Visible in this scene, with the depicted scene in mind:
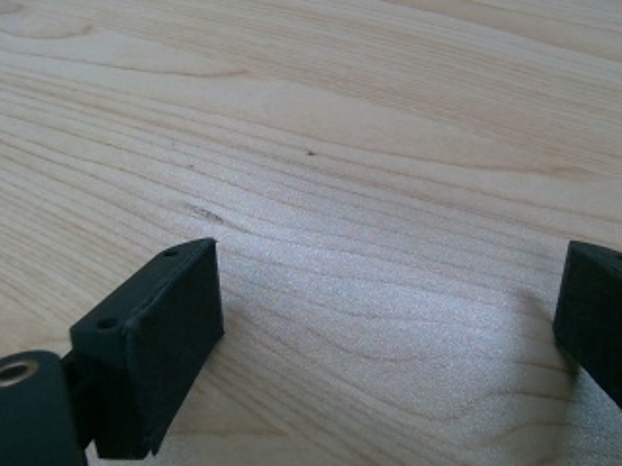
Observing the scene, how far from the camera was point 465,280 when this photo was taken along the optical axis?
0.344 feet

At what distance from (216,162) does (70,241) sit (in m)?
0.04

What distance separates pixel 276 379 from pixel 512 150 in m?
0.09

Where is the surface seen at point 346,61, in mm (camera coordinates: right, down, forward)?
(13, -60, 148)

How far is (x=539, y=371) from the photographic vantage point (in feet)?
0.30

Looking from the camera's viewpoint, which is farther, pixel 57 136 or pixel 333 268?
pixel 57 136

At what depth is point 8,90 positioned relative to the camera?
0.15 meters

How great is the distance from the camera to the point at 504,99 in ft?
0.44

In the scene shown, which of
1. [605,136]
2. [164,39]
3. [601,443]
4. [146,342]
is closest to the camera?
[146,342]

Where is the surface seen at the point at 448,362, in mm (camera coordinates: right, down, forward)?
(32, 30, 96)

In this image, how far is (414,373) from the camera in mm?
95

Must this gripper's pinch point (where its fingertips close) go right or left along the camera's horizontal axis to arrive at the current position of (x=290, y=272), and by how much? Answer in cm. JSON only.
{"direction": "left", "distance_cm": 2.5}

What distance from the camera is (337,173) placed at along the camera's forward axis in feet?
0.41

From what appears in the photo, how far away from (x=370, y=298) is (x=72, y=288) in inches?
2.98

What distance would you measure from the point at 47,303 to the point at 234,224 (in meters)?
0.05

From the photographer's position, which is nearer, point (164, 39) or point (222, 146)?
point (222, 146)

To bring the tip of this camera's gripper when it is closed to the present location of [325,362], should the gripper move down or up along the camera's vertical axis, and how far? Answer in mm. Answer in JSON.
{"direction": "down", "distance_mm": 24}

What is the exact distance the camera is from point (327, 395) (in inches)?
3.73

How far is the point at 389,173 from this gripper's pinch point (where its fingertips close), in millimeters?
27

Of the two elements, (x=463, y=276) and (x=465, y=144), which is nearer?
(x=463, y=276)

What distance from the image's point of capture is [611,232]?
10.8cm

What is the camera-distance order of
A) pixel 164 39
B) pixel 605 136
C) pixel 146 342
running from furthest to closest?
pixel 164 39, pixel 605 136, pixel 146 342

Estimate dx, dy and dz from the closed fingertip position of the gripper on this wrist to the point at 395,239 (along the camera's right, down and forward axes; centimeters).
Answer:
(0.3, -0.5, 0.1)

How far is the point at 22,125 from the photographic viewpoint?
0.468 ft

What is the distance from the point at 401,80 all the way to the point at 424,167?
3.8 cm

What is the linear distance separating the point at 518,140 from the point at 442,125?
0.94 inches

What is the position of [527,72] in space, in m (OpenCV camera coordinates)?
(0.075, -0.056, 0.139)
